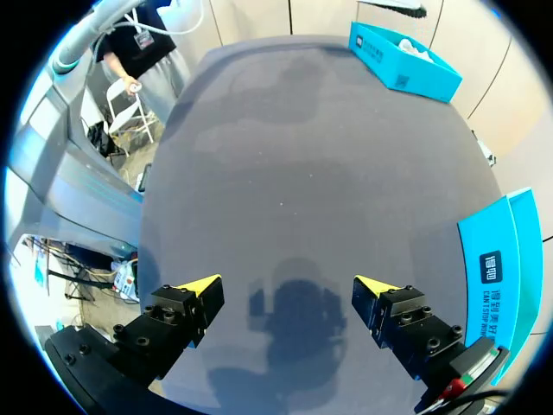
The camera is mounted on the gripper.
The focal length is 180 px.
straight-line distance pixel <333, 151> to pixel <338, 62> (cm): 42.1
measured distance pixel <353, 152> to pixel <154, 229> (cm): 40.6
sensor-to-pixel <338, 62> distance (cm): 43.8
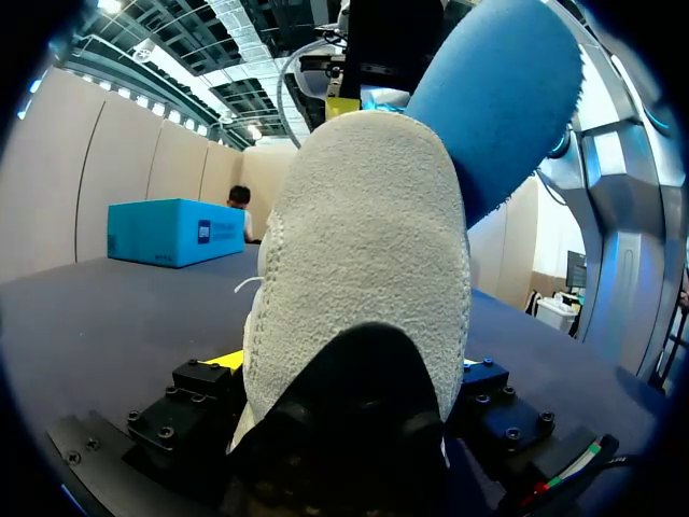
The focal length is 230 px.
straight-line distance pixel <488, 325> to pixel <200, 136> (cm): 283.3
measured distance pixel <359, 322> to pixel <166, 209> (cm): 48.1
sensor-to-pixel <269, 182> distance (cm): 244.3
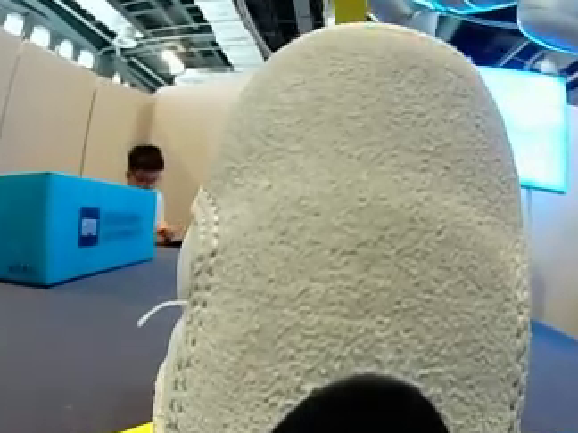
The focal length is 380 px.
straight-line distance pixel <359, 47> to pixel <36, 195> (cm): 45.7
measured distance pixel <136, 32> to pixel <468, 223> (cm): 592.6
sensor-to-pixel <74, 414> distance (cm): 14.0
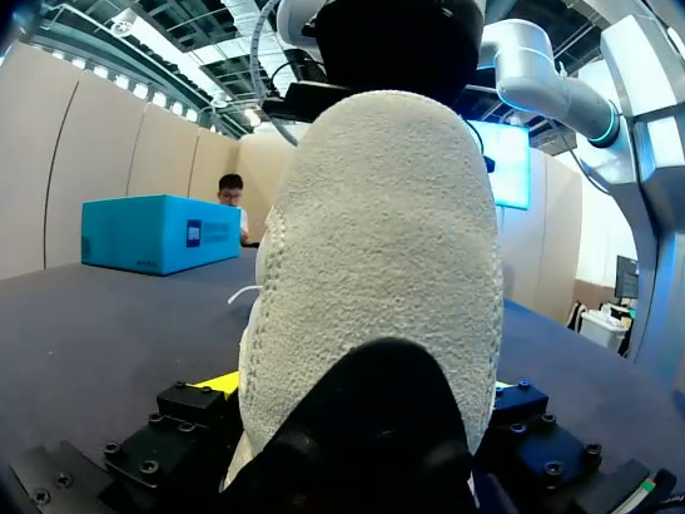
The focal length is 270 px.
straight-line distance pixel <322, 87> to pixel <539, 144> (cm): 485.0
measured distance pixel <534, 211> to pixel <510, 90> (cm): 224.8
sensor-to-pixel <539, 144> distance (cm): 322.1
